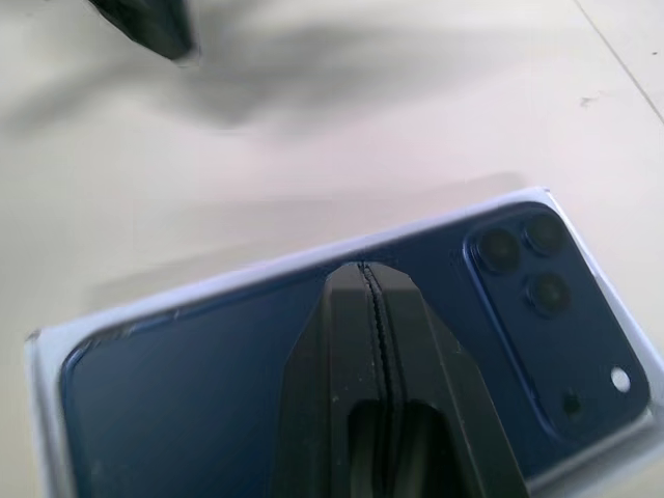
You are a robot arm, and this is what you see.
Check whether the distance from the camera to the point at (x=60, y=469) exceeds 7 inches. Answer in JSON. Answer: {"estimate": false}
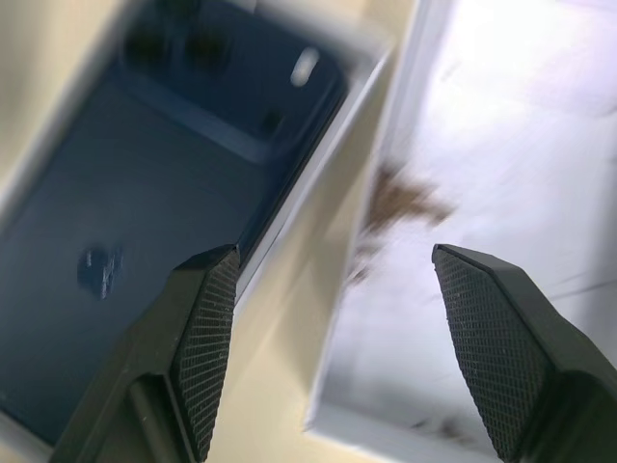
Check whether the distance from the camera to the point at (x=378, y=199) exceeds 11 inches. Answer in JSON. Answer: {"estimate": false}
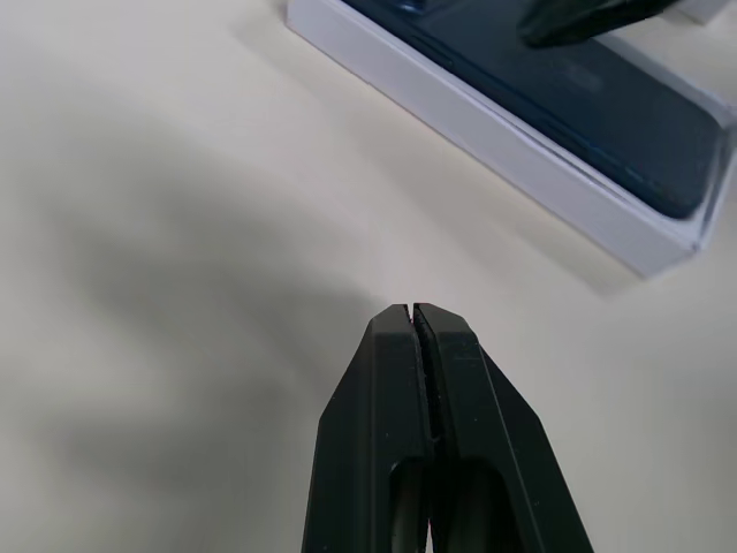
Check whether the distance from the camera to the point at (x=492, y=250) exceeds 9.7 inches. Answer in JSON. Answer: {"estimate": false}
